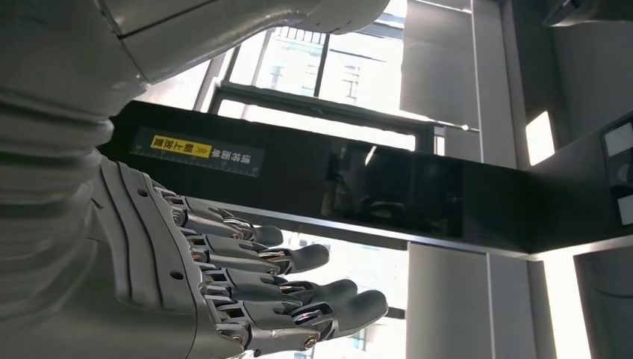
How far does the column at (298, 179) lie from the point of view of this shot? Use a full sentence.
The column at (298, 179) has a depth from the camera of 51.7 centimetres.

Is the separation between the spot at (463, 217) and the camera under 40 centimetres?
Nope.

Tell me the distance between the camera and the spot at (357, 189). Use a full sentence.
The spot at (357, 189) lies at roughly 52.9 centimetres from the camera.

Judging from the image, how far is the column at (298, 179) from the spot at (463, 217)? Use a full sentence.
Measured point to point, the column at (298, 179) and the spot at (463, 217) are 28.7 centimetres apart.

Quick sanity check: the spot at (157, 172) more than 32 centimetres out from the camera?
Yep.

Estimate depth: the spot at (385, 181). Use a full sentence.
The range from the camera to the spot at (385, 181) is 54.1 centimetres.

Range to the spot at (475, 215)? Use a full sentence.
The spot at (475, 215) sits 54.7 centimetres from the camera.

